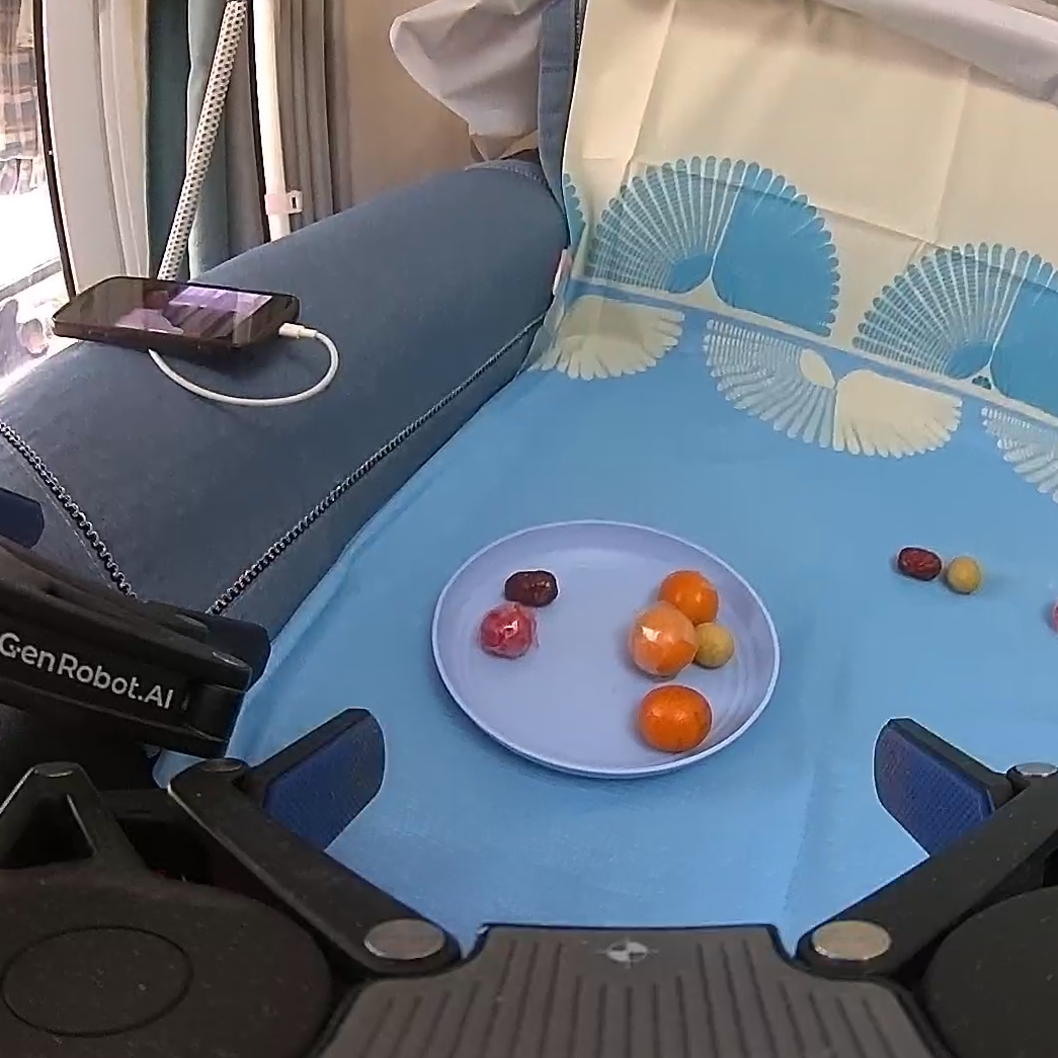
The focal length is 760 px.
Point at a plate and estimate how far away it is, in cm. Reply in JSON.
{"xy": [561, 707], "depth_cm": 41.3}
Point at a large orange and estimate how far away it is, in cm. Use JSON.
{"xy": [673, 716], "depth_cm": 38.4}
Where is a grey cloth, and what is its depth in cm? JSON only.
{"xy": [471, 49], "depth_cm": 70.7}
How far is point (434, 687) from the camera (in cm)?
41.1
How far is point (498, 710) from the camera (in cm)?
40.4
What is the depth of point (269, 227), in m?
0.84
